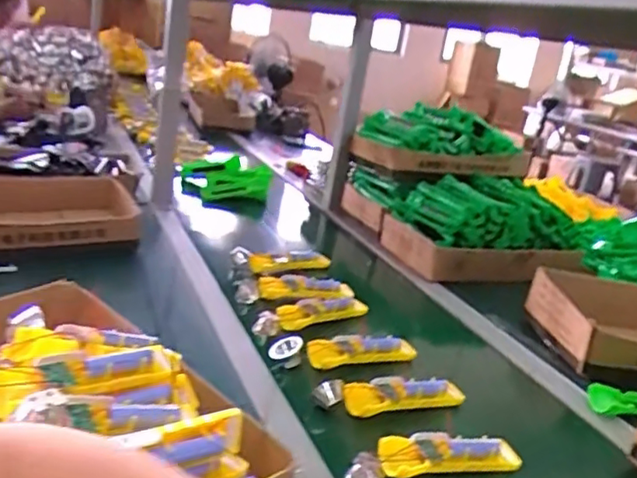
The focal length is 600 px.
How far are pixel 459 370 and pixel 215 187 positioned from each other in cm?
75.8

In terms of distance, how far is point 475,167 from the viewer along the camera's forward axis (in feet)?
4.621

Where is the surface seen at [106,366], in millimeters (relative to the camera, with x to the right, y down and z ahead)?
(-197, 118, 558)

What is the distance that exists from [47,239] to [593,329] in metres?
0.885

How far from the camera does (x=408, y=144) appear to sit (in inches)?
53.86

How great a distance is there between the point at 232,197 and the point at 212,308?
0.597m

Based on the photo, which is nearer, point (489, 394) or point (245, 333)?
point (245, 333)

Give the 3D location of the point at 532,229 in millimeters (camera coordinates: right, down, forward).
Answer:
(471, -21, 1325)

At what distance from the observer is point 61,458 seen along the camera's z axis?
0.907ft

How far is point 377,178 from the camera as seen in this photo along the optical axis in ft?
4.603

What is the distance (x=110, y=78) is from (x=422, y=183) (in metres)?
1.750

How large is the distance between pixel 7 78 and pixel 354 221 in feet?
5.672

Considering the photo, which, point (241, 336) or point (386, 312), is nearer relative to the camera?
point (241, 336)

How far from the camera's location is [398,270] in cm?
129.7

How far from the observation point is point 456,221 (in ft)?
3.920

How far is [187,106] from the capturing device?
2768mm

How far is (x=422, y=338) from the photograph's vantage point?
1.373 metres

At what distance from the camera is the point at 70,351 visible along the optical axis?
0.555m

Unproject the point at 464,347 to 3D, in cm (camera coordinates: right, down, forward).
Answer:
(32.9, 24.4, 135.2)

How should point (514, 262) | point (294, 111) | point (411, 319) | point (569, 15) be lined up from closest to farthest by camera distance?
point (569, 15)
point (514, 262)
point (411, 319)
point (294, 111)

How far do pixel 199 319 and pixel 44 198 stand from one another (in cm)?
44.1

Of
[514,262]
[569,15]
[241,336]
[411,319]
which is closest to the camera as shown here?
[569,15]

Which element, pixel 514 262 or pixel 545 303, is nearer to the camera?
pixel 545 303
